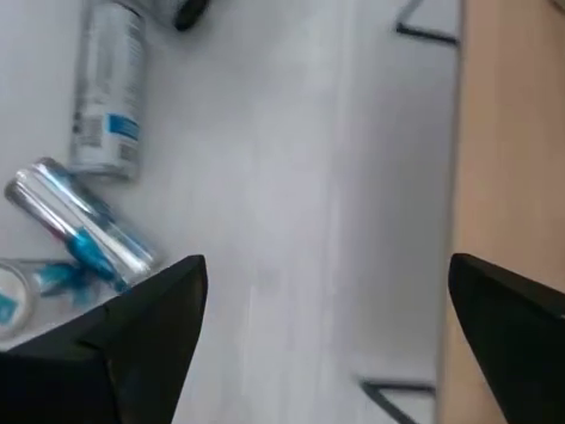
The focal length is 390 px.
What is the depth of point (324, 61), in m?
0.436
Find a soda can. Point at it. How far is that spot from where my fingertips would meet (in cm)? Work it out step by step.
Where the fingertips would meet: pixel (330, 279), depth ≈ 10.9 cm
Soda can: pixel (109, 249), depth ≈ 32.7 cm
Forward = object depth - fingertip depth = 32.7 - 10.9 = 21.8 cm
Right of the fingertips ≈ -16.6 cm
Down from the fingertips ≈ 1.2 cm
Total distance = sqrt(forward^2 + right^2 + down^2) = sqrt(21.8^2 + (-16.6)^2 + 1.2^2) = 27.4 cm
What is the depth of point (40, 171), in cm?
32.4
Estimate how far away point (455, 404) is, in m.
0.260
